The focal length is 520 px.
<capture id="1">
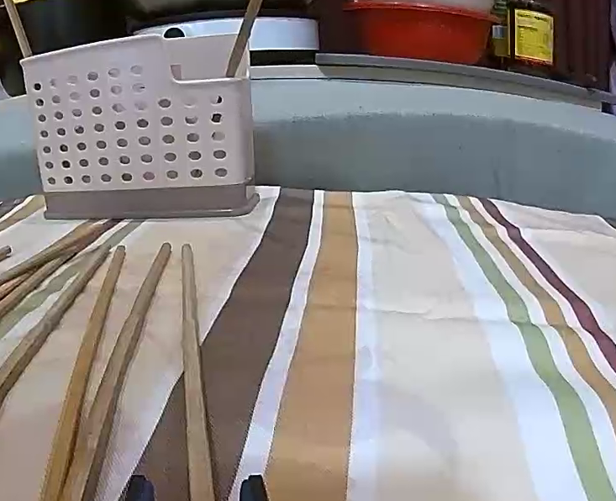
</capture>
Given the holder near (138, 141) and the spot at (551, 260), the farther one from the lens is the holder near (138, 141).
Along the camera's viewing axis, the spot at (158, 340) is 21.1 centimeters out.
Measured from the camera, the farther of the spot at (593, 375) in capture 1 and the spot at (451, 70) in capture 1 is the spot at (451, 70) in capture 1.
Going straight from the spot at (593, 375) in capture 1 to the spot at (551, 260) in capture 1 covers 14.9 centimeters.
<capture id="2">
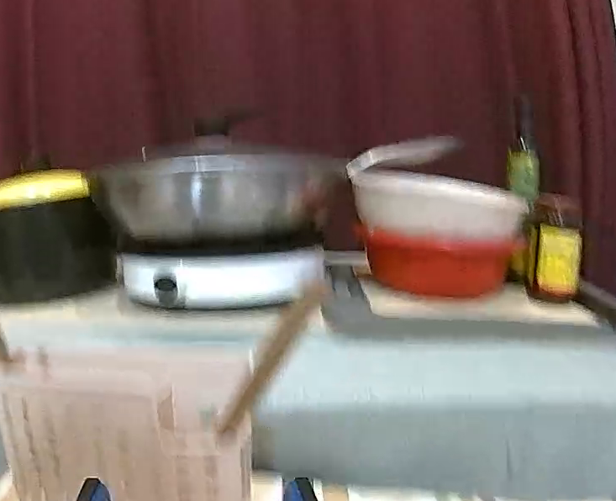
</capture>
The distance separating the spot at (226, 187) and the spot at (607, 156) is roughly 66.1 centimeters.
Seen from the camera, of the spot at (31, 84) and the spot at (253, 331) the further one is the spot at (31, 84).
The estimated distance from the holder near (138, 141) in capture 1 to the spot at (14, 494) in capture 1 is 30.9 centimeters.
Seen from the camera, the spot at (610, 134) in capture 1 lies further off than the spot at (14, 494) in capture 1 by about 39.2 centimeters.
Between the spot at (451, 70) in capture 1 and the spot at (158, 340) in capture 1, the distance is 52.1 centimeters.
